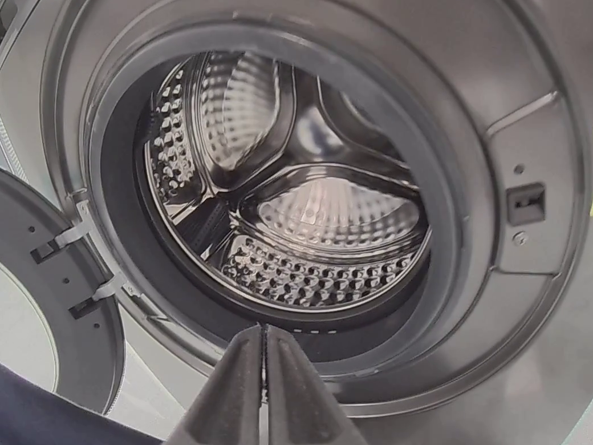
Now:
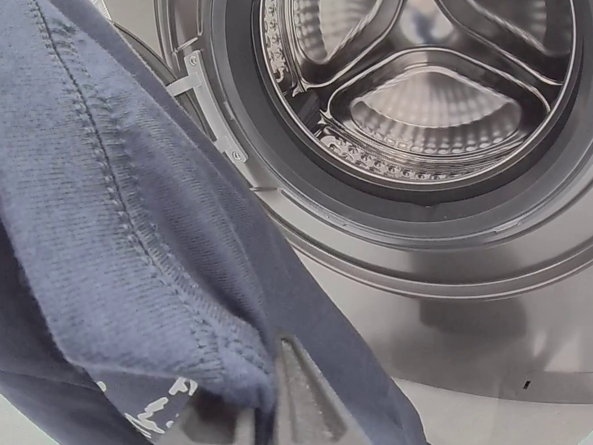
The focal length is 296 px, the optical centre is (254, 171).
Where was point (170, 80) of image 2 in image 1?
[63, 228]
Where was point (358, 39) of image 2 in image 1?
[259, 151]
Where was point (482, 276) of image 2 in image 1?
[360, 401]
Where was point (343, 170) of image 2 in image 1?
[229, 298]
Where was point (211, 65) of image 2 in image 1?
[97, 213]
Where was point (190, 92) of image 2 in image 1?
[86, 237]
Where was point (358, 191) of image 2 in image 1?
[243, 320]
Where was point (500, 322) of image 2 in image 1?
[389, 431]
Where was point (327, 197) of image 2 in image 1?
[212, 332]
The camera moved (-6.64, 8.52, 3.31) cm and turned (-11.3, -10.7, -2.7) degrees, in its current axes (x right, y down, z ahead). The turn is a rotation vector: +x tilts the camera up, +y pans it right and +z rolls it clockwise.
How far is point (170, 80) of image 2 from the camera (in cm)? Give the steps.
Match in image 1: (63, 228)
Lens distortion: too large to triangulate
Depth by eye ≈ 29.3 cm
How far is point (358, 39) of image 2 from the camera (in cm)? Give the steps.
Match in image 1: (259, 151)
Lens distortion: too large to triangulate
Depth by eye ≈ 45.5 cm
